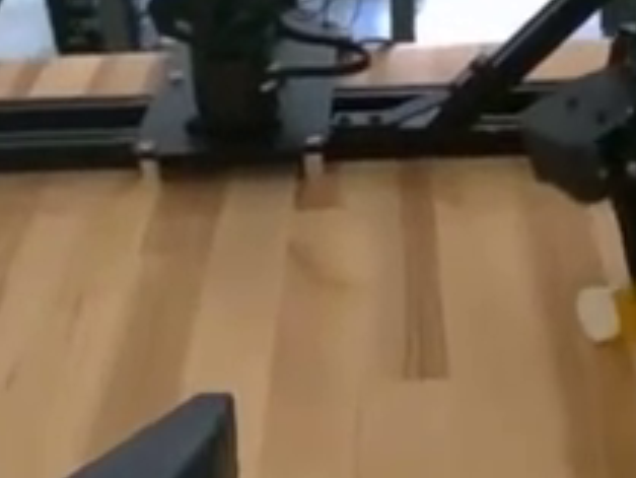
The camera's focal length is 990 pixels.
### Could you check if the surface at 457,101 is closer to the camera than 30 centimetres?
No.

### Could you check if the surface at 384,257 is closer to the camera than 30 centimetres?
No.

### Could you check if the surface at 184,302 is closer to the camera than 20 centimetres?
No.

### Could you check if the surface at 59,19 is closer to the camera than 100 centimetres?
No.

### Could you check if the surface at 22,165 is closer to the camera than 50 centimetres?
No.

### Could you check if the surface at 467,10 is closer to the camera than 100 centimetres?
No.

